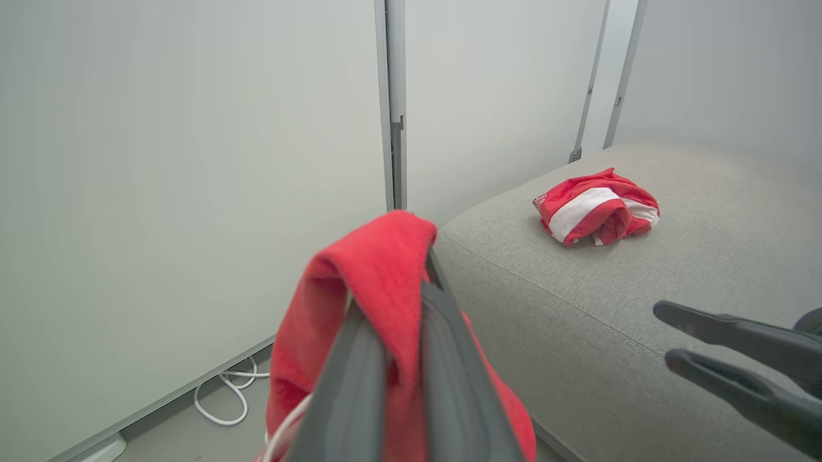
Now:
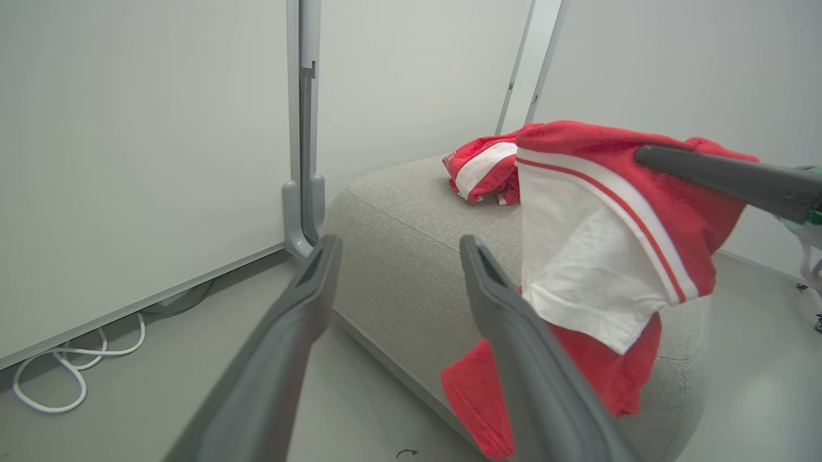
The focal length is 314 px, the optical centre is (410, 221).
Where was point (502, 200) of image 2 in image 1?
[598, 241]
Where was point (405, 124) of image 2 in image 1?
[484, 151]
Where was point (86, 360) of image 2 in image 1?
[243, 381]
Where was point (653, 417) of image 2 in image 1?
out of view
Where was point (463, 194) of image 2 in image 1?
[558, 237]
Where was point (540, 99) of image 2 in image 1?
[624, 102]
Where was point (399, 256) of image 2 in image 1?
[500, 299]
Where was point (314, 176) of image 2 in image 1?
[406, 211]
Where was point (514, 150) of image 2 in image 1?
[609, 195]
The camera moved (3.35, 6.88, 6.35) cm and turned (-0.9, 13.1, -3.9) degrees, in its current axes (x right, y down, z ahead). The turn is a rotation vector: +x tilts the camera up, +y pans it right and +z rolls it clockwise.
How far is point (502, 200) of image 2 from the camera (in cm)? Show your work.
In image 1: (598, 241)
Lens distortion: small
With the camera's turn undone = (598, 241) rotated by (0.9, -13.1, 3.9) degrees = (509, 243)
Shift in y = 243 - 200 = 43 px
Pixels from centre = 243 - 221 = 22 px
Depth = (focal length * move down - pixels from centre * move ahead) / shift = (314 * 6.88 - 22 * 6.35) / 43 = (2160.32 - 139.7) / 43 = 2020.62 / 43 = 47.0 cm
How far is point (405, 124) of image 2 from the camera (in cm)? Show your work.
In image 1: (484, 151)
Lens distortion: small
With the camera's turn undone = (484, 151) rotated by (0.9, -13.1, 3.9) degrees = (416, 151)
Shift in y = 151 - 124 = 27 px
Pixels from centre = 151 - 221 = -70 px
Depth = (focal length * move down - pixels from centre * move ahead) / shift = (314 * 6.88 - (-70) * 6.35) / 27 = (2160.32 - (-444.5)) / 27 = 2604.82 / 27 = 96.5 cm
